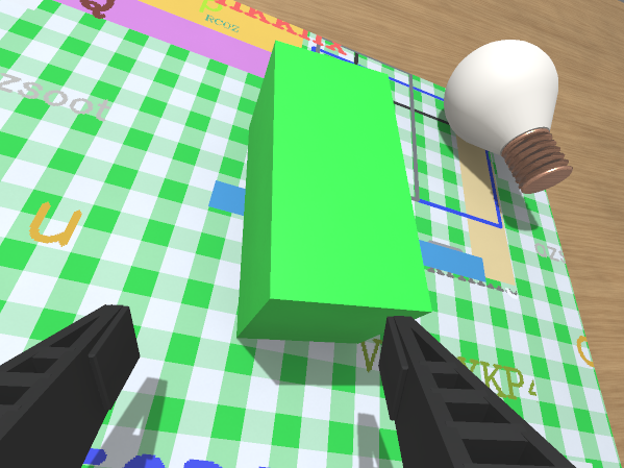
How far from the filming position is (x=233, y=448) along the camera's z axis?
11.9cm

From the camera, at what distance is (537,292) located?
0.659 ft

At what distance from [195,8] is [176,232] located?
14.2cm

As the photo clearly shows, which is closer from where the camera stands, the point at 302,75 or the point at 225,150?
the point at 302,75

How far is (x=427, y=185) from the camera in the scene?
209 millimetres

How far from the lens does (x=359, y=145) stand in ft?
0.432

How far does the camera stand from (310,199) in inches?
4.45

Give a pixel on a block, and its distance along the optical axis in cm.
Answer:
(326, 206), 11.4 cm

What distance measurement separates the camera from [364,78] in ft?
0.493

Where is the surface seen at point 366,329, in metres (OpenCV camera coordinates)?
(0.019, 0.033, 0.129)

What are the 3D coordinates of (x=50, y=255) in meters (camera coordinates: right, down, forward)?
(-0.090, 0.007, 0.125)

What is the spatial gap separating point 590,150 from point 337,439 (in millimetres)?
300

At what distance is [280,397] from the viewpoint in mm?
131

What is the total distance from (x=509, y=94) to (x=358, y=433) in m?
0.178

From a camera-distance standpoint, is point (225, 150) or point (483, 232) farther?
point (483, 232)

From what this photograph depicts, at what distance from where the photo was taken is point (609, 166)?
29.4 centimetres

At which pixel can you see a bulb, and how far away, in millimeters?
(509,109), 195 millimeters

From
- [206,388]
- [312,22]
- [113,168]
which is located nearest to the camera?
[206,388]

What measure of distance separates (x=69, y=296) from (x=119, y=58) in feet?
0.380
